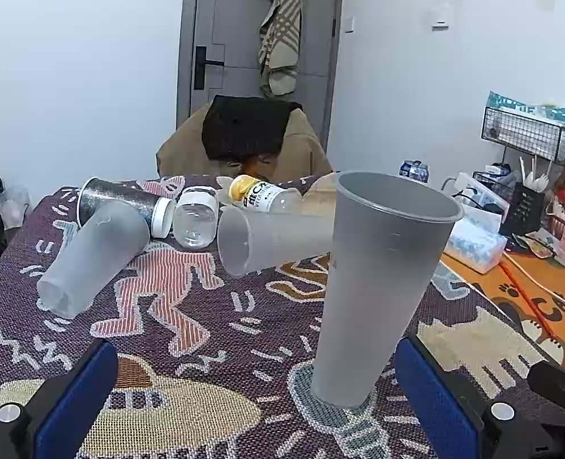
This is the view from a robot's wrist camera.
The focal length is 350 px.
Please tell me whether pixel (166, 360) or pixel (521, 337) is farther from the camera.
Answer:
pixel (521, 337)
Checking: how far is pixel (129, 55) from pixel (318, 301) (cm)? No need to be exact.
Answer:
167
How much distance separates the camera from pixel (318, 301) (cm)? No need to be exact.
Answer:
41
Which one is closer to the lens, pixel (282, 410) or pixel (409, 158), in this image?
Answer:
pixel (282, 410)
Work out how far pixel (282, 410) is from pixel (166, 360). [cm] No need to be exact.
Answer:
11
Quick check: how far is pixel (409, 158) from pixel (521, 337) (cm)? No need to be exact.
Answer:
118
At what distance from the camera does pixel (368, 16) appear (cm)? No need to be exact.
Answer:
153
